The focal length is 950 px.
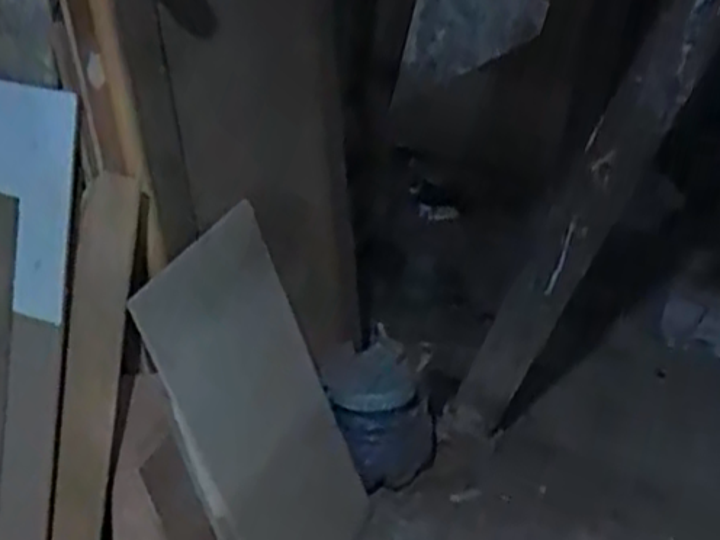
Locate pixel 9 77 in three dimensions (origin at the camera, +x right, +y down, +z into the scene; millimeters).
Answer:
(-486, -267, 1297)

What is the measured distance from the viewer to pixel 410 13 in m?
2.175

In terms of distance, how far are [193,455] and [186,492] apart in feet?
0.208

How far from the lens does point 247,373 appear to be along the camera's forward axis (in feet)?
5.829

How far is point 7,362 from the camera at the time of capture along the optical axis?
139.0cm

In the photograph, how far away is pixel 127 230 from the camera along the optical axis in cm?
133.5

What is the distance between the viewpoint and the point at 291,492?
184.6cm

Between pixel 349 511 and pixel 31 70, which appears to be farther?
pixel 349 511

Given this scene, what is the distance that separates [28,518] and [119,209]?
499 mm

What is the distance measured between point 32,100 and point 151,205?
0.713ft

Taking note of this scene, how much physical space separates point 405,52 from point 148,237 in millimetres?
1072

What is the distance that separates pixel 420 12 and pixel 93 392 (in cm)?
115.2

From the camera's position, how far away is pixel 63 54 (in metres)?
1.259

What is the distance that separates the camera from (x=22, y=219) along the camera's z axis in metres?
1.340

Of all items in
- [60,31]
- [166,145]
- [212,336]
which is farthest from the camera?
[212,336]

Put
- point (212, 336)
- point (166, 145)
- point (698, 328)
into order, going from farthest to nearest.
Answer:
point (698, 328) > point (212, 336) > point (166, 145)

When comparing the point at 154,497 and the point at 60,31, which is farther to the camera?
the point at 154,497

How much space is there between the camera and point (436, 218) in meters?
2.473

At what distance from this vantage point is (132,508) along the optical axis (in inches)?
57.47

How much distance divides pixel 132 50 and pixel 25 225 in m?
0.300

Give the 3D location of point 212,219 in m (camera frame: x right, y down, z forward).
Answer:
(-0.233, -0.079, 1.496)

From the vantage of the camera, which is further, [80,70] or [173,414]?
[173,414]

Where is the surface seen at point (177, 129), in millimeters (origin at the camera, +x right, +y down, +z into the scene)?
(-276, -212, 1427)
